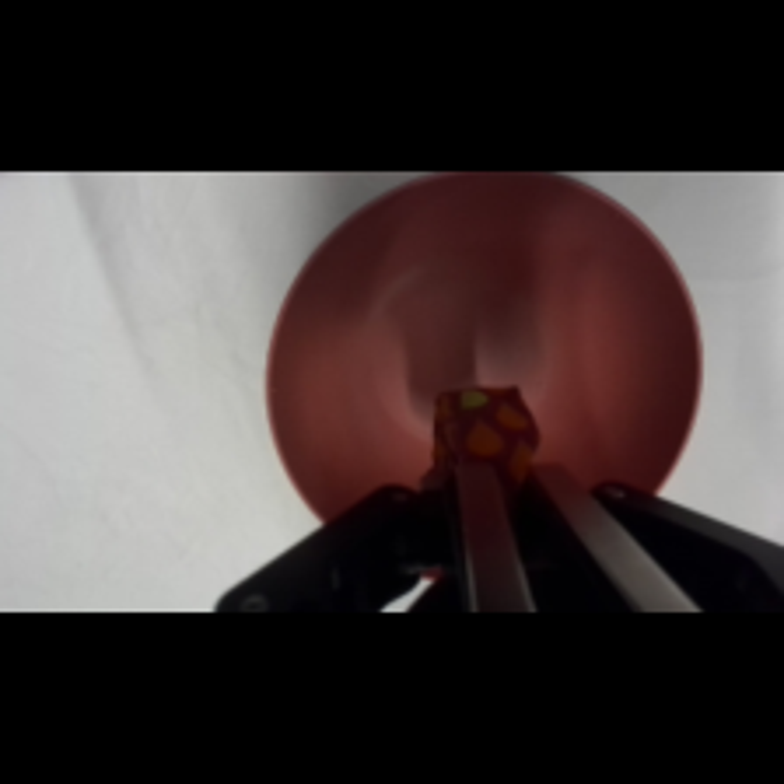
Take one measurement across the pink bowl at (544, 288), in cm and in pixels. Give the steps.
Actual span ~ 16.3 cm
Edge pixels: (269, 357), (694, 321)
Span in pixels = sqrt((694 - 269)**2 + (357 - 321)**2) = 427 px
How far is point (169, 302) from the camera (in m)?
0.222
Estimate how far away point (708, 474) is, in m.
0.236
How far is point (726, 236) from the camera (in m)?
0.203
